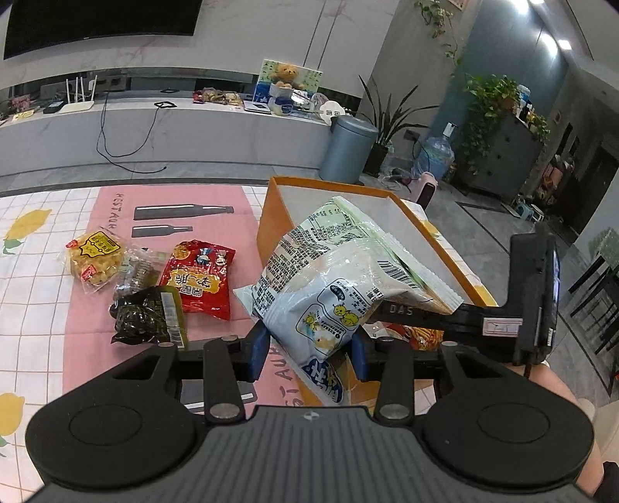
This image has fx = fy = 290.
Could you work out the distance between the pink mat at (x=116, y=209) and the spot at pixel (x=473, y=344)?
~513 mm

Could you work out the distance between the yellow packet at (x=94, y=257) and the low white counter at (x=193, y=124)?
~1225 mm

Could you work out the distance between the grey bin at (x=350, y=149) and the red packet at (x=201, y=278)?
~1362 mm

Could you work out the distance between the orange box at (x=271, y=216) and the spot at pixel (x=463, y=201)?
~2429 mm

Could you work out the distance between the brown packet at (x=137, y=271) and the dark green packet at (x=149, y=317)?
~58 mm

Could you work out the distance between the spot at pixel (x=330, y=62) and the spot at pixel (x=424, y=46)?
~783 mm

